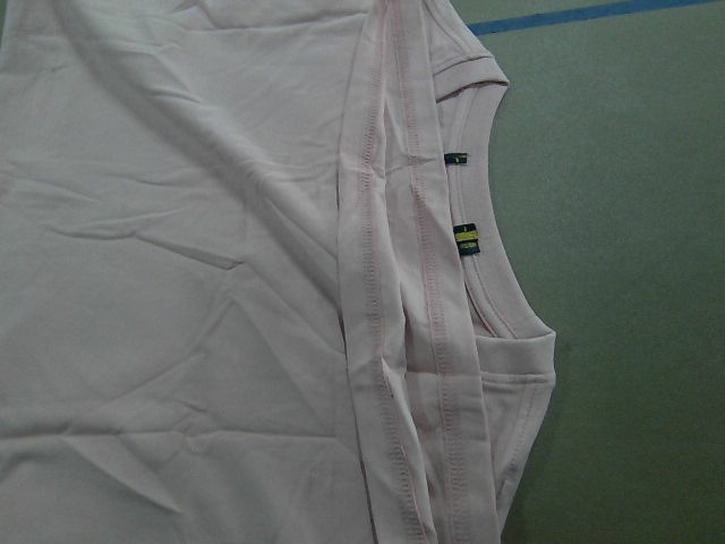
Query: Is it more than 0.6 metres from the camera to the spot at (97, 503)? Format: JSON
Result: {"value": false}
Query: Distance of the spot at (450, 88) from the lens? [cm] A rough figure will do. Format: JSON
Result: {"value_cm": 31}
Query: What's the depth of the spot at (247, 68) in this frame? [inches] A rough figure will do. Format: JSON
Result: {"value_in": 14}
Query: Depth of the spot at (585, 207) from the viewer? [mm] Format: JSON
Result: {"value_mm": 272}
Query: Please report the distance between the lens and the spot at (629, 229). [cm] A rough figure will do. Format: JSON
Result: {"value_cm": 26}
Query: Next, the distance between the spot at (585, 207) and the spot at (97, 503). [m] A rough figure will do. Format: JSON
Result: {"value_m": 0.28}
